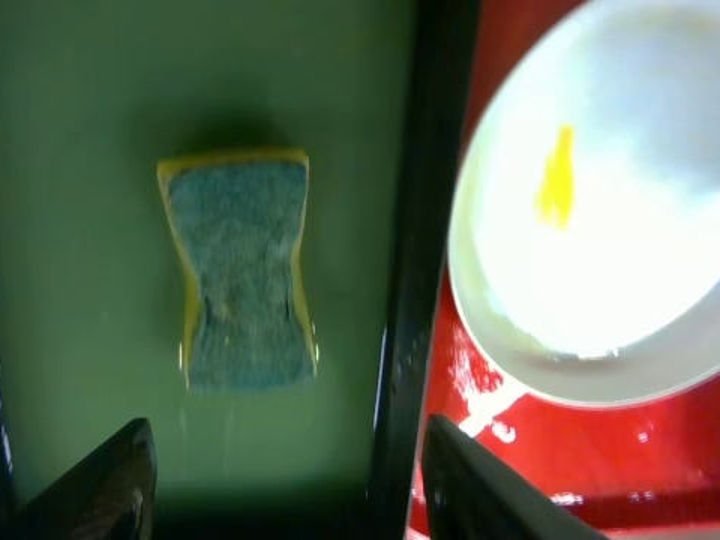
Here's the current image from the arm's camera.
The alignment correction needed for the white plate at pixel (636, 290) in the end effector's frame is 169 mm right and 40 mm down.
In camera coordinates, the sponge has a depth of 179 mm.
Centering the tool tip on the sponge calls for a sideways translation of 21 mm left.
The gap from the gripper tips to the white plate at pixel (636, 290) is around 221 mm.
